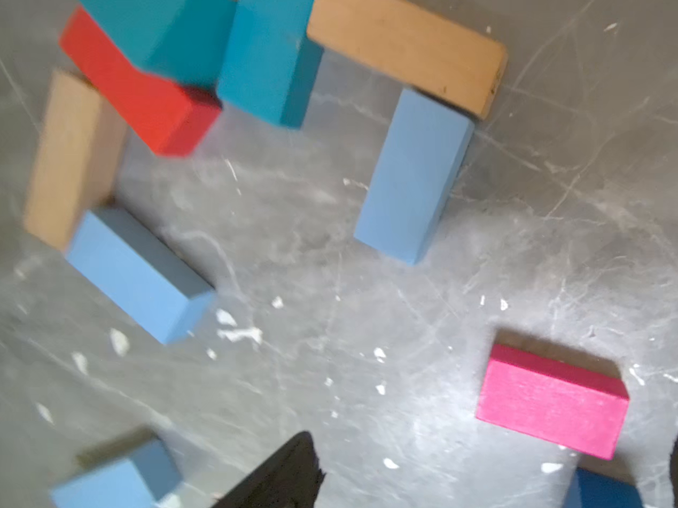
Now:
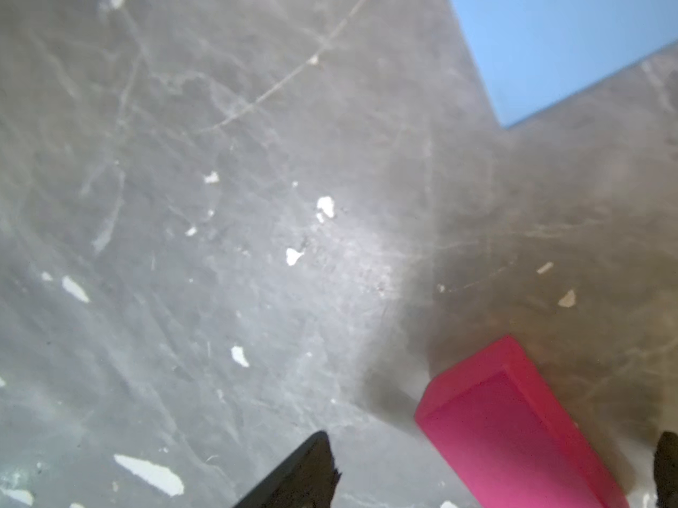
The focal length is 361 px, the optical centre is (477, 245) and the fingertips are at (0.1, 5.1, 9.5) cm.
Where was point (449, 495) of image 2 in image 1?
[542, 459]
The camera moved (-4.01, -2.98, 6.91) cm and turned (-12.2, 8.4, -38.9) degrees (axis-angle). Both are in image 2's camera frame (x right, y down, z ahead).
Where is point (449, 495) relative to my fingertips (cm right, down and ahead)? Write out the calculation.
Match in image 1: (542, 459)
Lens distortion: small
With the camera's turn undone = (542, 459) rotated by (12.2, -8.4, 38.9) degrees = (377, 349)
Disparity in y = 349 - 495 = -146 px
Pixels from centre = 349 - 245 = 104 px
Depth = (focal length * move down - pixels from centre * move ahead) / disparity = (361 * (-2.98) - 104 * 6.91) / (-146) = (-1075.78 - 718.64) / (-146) = -1794.42 / (-146) = 12.3 cm
Right of the camera ≈ -1.0 cm
Down from the camera ≈ 8.0 cm
From the fingertips = (right, down, depth) - fingertips = (-1.0, 8.0, 12.3) - (0.1, 5.1, 9.5) = (-1.1, 2.9, 2.8) cm
Between the fingers? no
